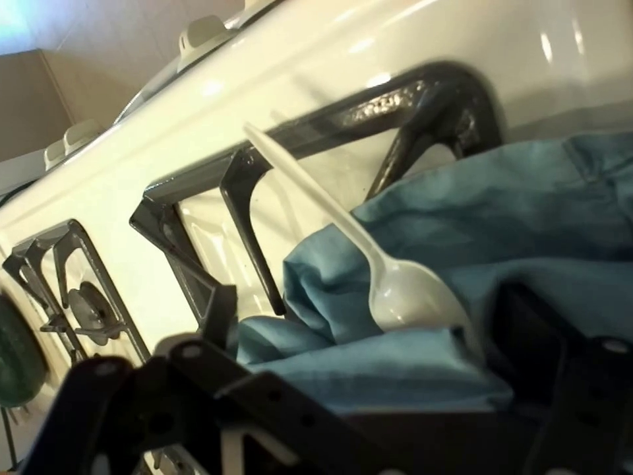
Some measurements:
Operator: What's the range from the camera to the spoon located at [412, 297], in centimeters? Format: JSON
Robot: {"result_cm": 16.5}
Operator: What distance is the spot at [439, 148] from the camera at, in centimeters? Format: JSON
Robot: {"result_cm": 19.5}
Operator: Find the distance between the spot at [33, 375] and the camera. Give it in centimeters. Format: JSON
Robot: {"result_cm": 77.5}
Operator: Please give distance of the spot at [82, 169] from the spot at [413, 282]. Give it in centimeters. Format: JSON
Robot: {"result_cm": 34.9}
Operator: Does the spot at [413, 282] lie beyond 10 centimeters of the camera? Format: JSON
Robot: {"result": true}
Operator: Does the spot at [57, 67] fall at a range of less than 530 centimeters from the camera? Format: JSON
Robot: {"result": true}
